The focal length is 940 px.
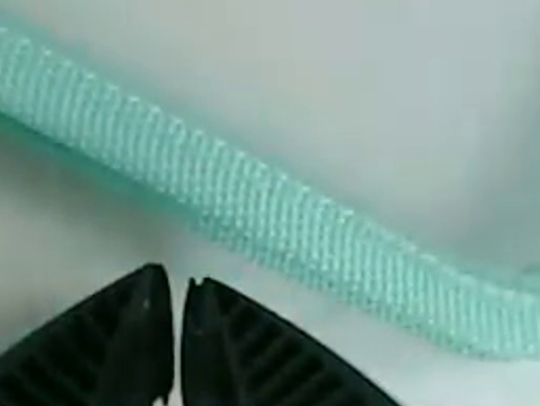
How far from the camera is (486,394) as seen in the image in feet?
0.543

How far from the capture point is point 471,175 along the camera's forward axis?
0.557 ft

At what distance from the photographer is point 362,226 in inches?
5.88

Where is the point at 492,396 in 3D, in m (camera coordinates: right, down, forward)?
(0.039, 0.034, 0.166)

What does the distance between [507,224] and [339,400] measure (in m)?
0.072

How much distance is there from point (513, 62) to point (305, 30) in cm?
3.8

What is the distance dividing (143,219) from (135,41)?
31 millimetres

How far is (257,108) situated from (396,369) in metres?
0.051

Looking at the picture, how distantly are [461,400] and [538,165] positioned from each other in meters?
0.044

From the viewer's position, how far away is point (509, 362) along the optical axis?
0.166m

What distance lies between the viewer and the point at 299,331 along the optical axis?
12.3 centimetres

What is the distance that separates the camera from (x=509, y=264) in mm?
170

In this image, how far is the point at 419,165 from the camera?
0.553ft

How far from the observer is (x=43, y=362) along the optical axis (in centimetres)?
11.5

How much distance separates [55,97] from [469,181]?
0.074m

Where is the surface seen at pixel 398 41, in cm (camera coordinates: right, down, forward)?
(2.3, -2.9, 16.9)

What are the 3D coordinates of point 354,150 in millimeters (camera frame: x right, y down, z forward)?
(15, -9, 167)

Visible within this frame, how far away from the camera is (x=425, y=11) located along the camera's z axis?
0.558ft
